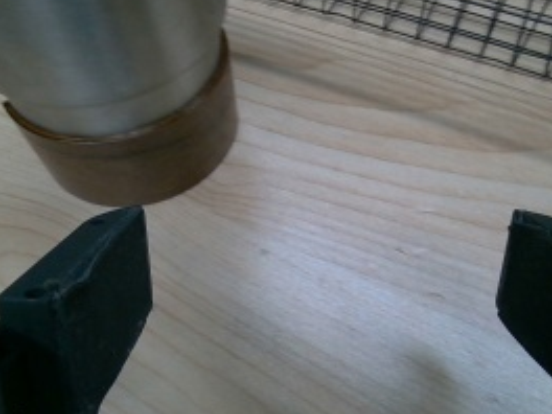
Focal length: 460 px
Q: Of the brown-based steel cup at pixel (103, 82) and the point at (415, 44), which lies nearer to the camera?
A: the brown-based steel cup at pixel (103, 82)
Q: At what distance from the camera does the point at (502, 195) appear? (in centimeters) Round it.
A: 14 centimeters
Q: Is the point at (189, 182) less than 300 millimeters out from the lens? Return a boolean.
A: true
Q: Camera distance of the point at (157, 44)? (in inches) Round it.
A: 4 inches
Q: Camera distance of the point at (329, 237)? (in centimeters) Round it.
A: 14 centimeters
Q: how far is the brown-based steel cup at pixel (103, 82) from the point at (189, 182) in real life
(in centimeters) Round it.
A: 5 centimeters
